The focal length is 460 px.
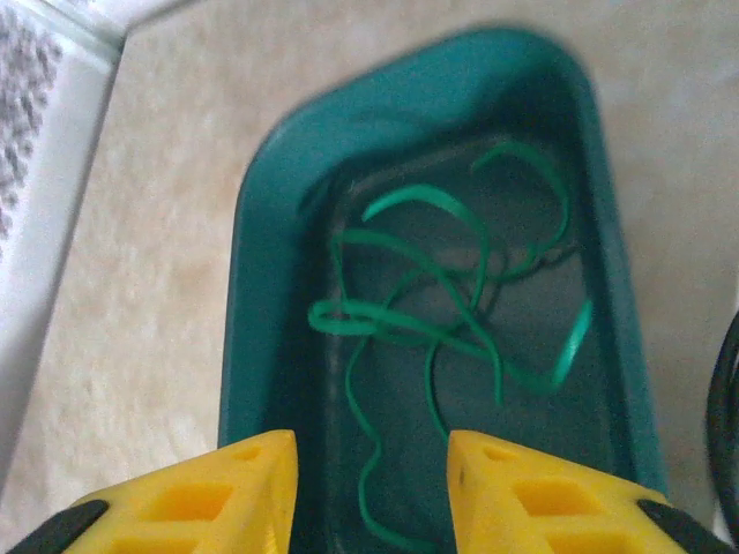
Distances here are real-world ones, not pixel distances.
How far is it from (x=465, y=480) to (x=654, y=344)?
5.24 inches

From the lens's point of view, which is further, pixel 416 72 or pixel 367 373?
pixel 367 373

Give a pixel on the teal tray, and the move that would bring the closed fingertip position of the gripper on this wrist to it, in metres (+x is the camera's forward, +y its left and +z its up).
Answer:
[248,289], offset (0.126, 0.059, 0.032)

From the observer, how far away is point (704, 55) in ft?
0.61

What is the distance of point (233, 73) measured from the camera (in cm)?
37.3

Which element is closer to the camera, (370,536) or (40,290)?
(370,536)

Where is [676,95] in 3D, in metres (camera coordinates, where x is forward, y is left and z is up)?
(0.189, -0.129, 0.079)

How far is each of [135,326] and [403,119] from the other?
28.4cm

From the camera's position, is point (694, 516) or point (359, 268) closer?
point (694, 516)

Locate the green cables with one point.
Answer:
[456, 298]

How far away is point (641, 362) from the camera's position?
120 mm

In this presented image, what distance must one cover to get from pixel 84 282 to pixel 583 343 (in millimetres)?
444

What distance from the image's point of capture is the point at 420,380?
0.22 m

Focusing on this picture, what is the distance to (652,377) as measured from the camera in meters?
0.17

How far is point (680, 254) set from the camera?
0.577 ft

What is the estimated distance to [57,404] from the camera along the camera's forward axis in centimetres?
41.7

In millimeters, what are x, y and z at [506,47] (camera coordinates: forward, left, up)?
(168, -51, 87)

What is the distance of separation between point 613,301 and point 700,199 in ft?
0.29

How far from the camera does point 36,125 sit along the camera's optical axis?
503mm
